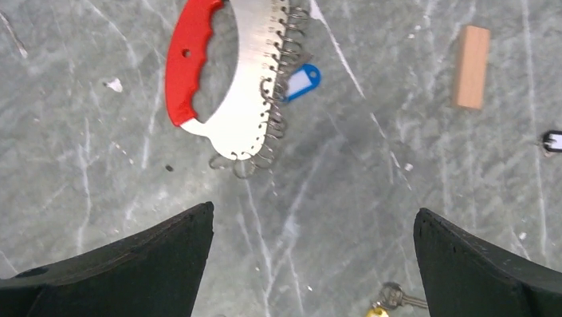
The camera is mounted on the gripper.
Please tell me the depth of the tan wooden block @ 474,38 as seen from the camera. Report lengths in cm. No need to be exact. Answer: 32cm or so.
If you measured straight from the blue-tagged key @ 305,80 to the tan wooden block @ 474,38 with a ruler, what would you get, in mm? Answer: Approximately 162mm.
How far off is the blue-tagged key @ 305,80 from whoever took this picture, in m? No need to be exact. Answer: It's about 0.30m away.
